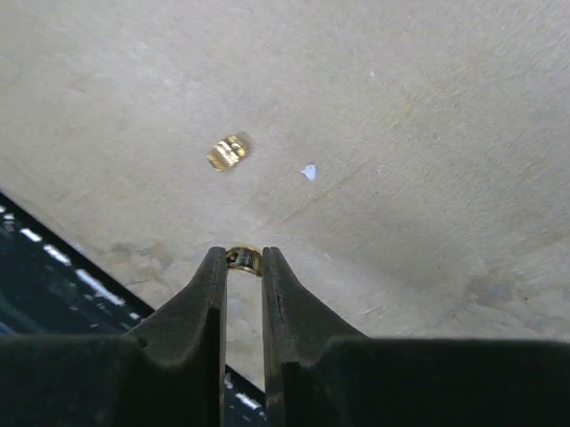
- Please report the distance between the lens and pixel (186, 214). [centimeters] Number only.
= 18.4
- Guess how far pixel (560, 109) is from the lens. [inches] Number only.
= 5.9
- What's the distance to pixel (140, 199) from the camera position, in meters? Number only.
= 0.185
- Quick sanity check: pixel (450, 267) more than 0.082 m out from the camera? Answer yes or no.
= Yes
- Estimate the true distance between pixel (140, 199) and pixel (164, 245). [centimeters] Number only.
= 2.2
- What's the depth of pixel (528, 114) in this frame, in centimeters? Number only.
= 15.1
